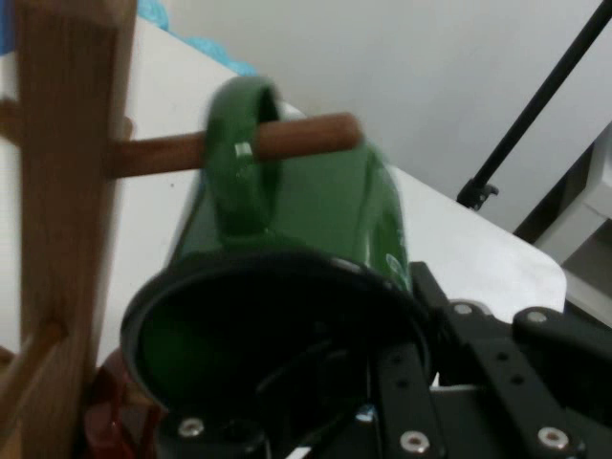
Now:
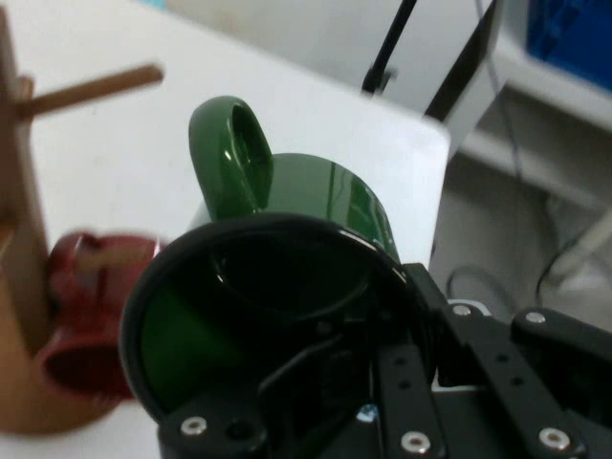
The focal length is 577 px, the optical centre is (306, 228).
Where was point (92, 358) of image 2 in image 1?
out of view
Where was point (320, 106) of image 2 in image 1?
[425, 217]
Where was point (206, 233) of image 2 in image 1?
moved
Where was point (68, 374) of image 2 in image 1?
out of view
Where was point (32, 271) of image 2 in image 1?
[70, 396]
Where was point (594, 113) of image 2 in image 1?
out of view
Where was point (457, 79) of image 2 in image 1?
[541, 209]
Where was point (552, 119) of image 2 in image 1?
out of view
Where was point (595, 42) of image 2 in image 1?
out of view
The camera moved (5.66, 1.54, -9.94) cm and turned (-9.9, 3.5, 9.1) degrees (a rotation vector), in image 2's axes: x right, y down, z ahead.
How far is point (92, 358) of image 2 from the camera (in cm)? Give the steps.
Match in image 1: out of view, so can't triangulate
Depth by eye: about 38.6 cm
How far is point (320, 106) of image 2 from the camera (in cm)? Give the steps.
Match in image 1: (425, 217)
Lens distortion: small
Without the rotation = (425, 217) rotated by (9.9, -3.5, -9.1) degrees = (380, 101)
Disparity in x = 380 - 320 = 60 px
Pixels from centre = 380 - 306 = 74 px
Depth = (focal length * move right - pixels from centre * move ahead) / disparity = (577 * 5.66 - 74 * (-9.94)) / 60 = (3265.82 - (-735.56)) / 60 = 4001.38 / 60 = 66.7 cm
